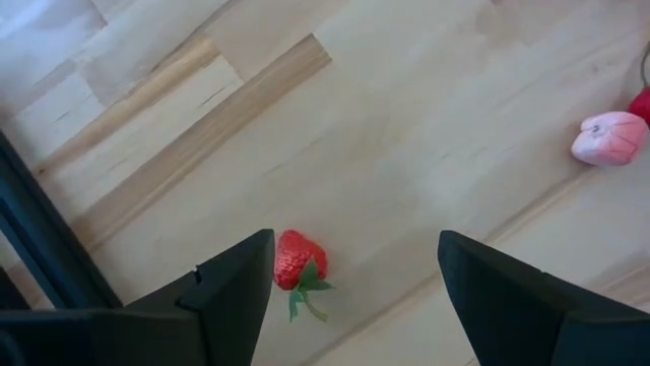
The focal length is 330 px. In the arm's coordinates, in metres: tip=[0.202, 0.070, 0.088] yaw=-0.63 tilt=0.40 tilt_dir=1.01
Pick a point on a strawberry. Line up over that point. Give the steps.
Strawberry: pixel (301, 257)
Going straight down, the gripper lands at: (349, 224)
Gap right in the image ~ -0.027 m
Gap up in the image ~ -0.016 m
Image right, in the arm's axes = (cos(yaw), sin(yaw)) = (cos(-0.63), sin(-0.63)) = (0.808, -0.589)
Image up, in the arm's axes = (-sin(yaw), cos(yaw)) = (0.589, 0.808)
Move = gap right * image right + gap up * image up = -0.027 * (0.808, -0.589) + (-0.016) * (0.589, 0.808) = (-0.031, 0.003) m
Target = tip + move = (0.202, 0.070) + (-0.031, 0.003) = (0.171, 0.073) m
Length of the move = sqrt((-0.031)**2 + 0.003**2) = 0.031 m
Lined up already (within 0.02 m)? 0.031 >= 0.02, so no
